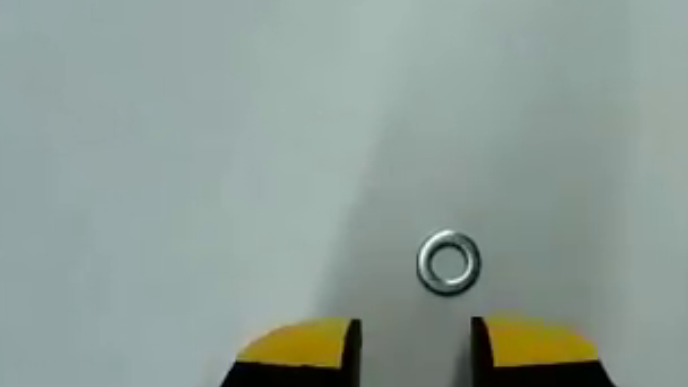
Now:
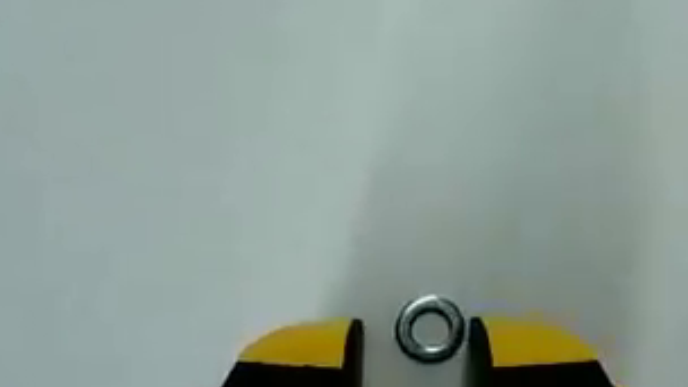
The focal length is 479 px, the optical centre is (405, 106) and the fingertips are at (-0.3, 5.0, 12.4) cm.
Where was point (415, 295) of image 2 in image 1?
[433, 233]
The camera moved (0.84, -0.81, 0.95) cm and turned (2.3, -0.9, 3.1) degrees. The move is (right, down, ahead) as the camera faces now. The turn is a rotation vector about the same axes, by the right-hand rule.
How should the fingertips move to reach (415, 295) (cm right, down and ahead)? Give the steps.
In image 1: (433, 233)
Lens distortion: too large to triangulate
Depth by eye ≈ 13.2 cm
Right of the camera ≈ 0.3 cm
Down from the camera ≈ 5.5 cm
From the fingertips = (right, down, depth) − fingertips = (0.3, 5.5, 13.2) − (-0.3, 5.0, 12.4) = (0.6, 0.5, 0.8) cm
Between the fingers? maybe
